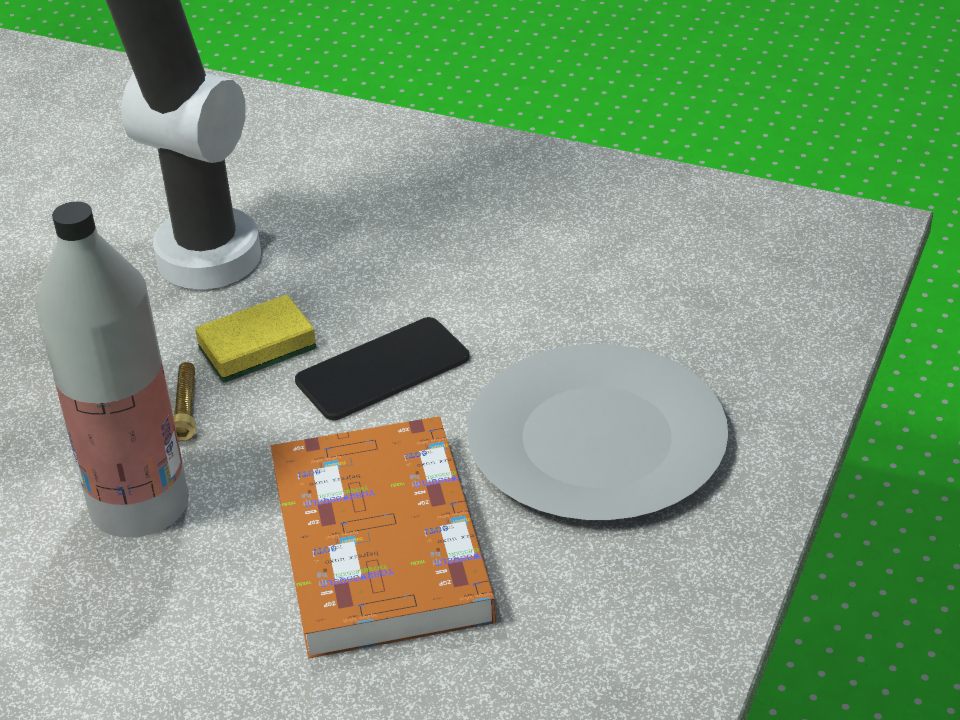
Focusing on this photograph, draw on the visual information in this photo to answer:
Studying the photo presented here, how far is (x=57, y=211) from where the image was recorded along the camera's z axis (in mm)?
1323

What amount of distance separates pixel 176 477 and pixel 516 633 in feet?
1.072

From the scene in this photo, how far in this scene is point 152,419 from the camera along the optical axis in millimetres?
1423

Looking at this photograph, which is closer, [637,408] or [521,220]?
[637,408]

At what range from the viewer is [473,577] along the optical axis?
1.397 m

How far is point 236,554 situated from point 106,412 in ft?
0.563

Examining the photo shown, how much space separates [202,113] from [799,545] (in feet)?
2.225

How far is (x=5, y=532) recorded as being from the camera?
1.499 m

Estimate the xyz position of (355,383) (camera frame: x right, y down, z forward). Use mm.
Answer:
(-117, 22, 1620)

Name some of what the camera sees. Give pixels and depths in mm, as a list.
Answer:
- sponge [255, 338]: 1647 mm
- phone [381, 368]: 1635 mm

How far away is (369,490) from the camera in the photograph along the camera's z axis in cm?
147.8

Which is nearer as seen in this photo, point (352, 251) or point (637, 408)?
point (637, 408)

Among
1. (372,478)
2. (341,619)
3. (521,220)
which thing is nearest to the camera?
(341,619)

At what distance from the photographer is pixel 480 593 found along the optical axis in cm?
138.4

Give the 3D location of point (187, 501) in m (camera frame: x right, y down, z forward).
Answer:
(-0.257, 0.124, 1.517)

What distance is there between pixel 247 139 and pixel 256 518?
609mm

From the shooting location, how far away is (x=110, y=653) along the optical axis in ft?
4.559

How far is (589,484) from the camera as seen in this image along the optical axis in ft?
4.958
